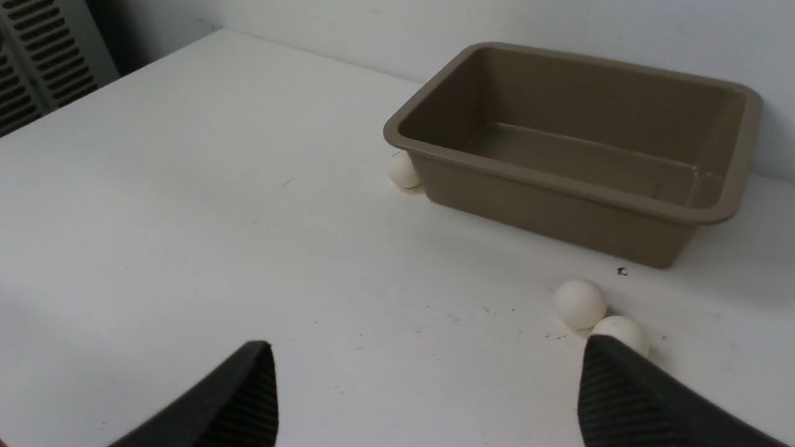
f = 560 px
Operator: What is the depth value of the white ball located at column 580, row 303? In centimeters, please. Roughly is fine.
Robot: 44
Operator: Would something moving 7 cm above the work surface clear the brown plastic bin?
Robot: no
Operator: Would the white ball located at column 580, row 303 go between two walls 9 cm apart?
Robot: yes
